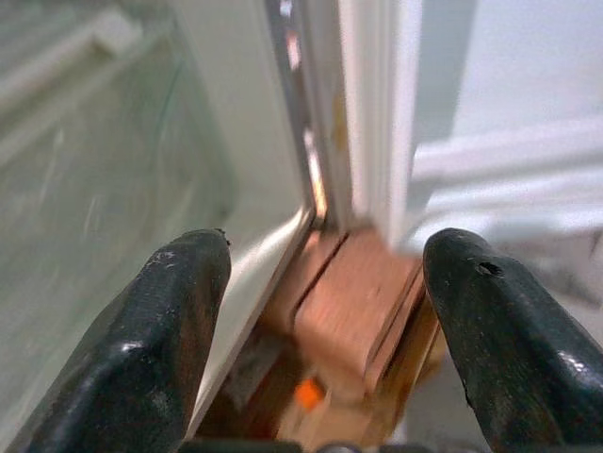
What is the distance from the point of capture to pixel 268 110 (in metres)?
0.34

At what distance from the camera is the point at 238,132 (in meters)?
0.38

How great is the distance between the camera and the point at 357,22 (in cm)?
22.4

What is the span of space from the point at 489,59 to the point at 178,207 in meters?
0.30

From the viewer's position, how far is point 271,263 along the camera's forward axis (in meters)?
0.40

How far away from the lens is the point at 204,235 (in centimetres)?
9.1

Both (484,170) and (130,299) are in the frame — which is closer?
(130,299)

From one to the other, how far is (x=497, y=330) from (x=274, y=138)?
0.32 meters

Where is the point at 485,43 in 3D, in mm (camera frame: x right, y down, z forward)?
(131, -131, 278)

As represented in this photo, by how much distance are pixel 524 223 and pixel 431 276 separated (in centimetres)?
26.5

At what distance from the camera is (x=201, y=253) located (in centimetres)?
8.1

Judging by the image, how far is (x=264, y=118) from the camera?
1.153 ft

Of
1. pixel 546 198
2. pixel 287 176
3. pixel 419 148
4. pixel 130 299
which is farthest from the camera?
pixel 287 176

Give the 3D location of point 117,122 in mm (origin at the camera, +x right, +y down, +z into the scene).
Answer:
(-143, -78, 292)

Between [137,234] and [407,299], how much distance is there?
0.988 ft

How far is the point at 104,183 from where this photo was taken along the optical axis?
0.30 m

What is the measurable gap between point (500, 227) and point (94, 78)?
32.8 centimetres

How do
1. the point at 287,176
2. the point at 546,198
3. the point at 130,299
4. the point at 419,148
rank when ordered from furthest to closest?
the point at 287,176
the point at 546,198
the point at 419,148
the point at 130,299

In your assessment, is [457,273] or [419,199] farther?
[419,199]

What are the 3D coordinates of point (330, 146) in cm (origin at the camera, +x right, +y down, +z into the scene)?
(2.3, -7.3, 36.1)

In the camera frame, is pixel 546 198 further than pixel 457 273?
Yes

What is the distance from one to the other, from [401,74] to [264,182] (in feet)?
0.80

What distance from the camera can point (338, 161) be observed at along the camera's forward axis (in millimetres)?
374
